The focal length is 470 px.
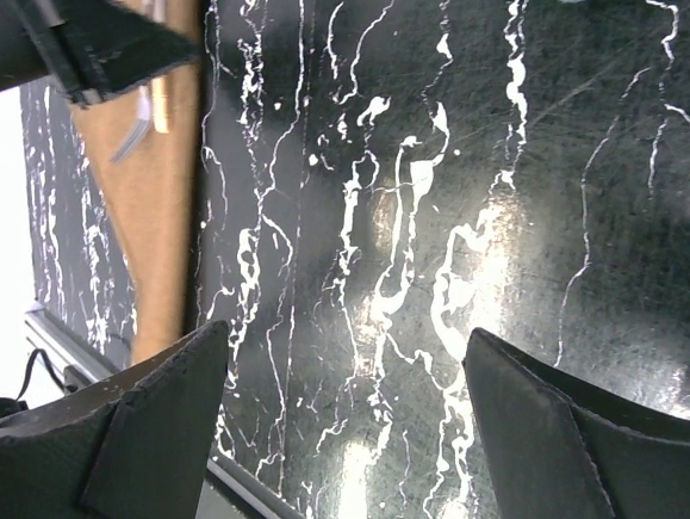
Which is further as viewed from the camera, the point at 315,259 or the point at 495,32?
the point at 315,259

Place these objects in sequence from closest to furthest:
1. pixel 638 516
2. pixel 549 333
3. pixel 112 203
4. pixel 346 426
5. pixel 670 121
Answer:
pixel 638 516 → pixel 670 121 → pixel 549 333 → pixel 346 426 → pixel 112 203

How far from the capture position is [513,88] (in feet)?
0.679

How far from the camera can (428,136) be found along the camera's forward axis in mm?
237

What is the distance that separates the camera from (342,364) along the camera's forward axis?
0.295 meters

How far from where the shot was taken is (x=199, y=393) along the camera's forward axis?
0.121 meters

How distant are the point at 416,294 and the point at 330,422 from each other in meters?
0.117

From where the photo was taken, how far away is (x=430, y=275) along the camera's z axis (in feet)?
0.802

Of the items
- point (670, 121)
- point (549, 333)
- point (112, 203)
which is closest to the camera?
point (670, 121)

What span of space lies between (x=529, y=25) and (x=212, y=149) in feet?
0.801

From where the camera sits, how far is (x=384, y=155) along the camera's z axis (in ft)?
0.842

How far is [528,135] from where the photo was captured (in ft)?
0.670

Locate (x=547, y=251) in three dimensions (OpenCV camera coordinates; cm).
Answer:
(8.9, -0.4, 20.4)

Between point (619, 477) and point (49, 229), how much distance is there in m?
0.737

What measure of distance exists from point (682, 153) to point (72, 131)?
1.952ft

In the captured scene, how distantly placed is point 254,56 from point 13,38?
0.138 meters

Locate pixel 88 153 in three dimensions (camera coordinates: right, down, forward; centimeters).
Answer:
(-27.8, -11.5, 50.6)

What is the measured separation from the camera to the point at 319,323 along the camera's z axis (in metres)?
0.305

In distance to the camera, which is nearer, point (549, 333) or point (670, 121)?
point (670, 121)

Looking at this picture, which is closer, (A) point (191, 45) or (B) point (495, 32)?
(B) point (495, 32)

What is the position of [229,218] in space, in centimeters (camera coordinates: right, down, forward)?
(-8.9, -3.1, 35.9)

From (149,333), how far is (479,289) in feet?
1.102

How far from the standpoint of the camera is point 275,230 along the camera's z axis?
0.323 meters
